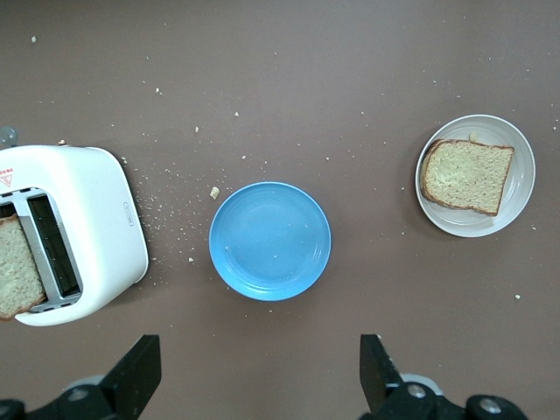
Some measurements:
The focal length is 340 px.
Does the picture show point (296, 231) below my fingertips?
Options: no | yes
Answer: no
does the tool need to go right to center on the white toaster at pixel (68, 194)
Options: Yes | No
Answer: No
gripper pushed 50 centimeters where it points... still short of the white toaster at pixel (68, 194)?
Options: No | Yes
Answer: No
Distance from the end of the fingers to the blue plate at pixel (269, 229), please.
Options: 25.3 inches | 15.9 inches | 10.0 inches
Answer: 15.9 inches
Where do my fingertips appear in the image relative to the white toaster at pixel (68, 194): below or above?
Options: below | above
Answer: below
